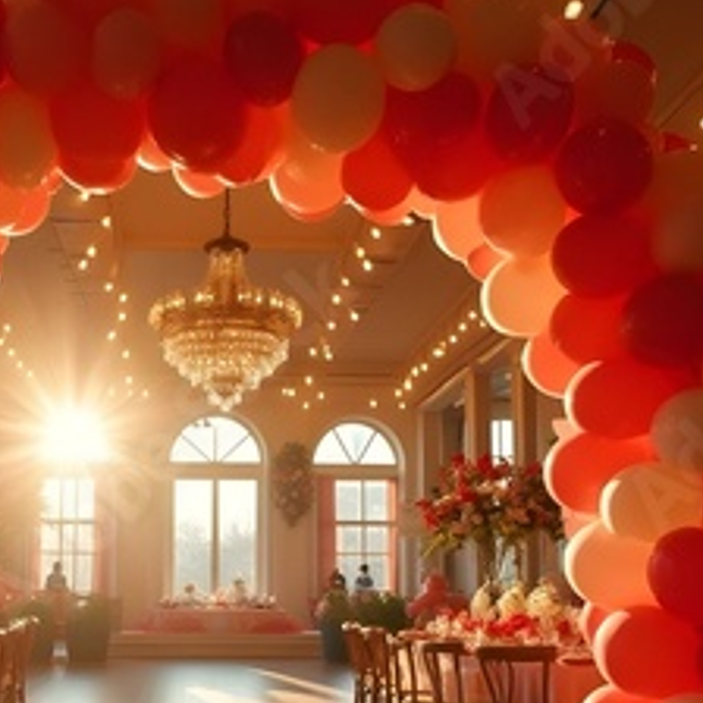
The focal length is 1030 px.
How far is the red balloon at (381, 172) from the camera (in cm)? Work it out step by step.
Opposite edges: (356, 150), (393, 210)
Actual span ~ 26.8 cm
Apparent span = sqrt((393 - 356)**2 + (210 - 150)**2) = 70 px
Distance = focal length * actual span / apparent span = 1030 * 26.8 / 70 = 394.3 cm
